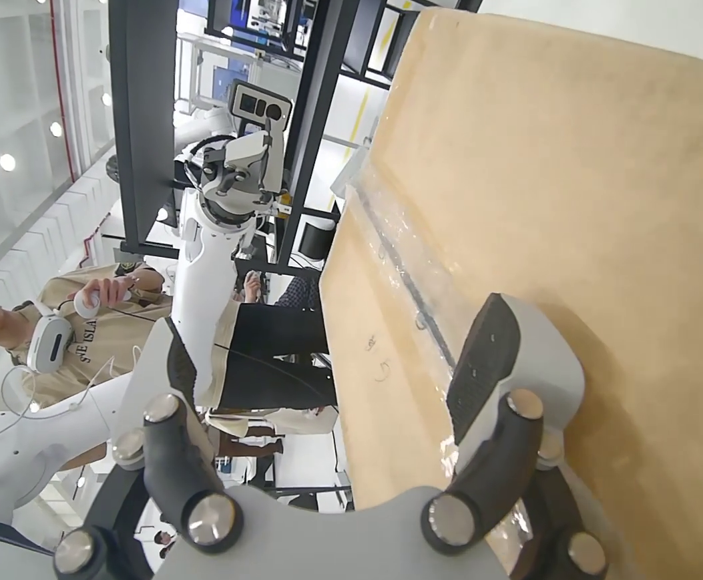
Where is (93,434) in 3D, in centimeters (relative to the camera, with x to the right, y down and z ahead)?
(-40.1, 22.8, 47.6)

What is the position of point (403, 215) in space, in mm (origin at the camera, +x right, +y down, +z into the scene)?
(31, -42, 198)

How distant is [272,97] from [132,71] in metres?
0.347

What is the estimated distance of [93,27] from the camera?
4.290 metres

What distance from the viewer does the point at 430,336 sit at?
0.162 m

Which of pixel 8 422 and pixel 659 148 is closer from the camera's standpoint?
pixel 659 148

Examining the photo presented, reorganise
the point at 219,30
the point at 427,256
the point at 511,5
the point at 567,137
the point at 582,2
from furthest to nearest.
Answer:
the point at 219,30 → the point at 511,5 → the point at 582,2 → the point at 427,256 → the point at 567,137

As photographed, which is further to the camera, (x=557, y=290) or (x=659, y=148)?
(x=557, y=290)

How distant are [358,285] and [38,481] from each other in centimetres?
56.7

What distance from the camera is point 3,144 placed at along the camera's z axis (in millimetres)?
3826

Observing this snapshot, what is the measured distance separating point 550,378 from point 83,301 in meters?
1.062

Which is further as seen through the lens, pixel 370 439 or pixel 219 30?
pixel 219 30

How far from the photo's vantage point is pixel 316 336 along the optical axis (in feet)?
3.233

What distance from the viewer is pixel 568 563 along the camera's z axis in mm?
60

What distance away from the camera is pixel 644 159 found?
0.086 metres

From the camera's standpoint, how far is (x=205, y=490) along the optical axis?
0.064 meters

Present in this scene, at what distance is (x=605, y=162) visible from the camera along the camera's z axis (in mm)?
97

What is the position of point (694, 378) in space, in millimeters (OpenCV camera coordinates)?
(84, 22, 73)

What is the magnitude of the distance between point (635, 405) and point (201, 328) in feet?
1.680

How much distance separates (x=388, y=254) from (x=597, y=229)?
0.121m

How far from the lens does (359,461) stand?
20.4 centimetres

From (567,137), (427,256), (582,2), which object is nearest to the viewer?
(567,137)

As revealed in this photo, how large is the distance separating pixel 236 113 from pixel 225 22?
4.175 ft
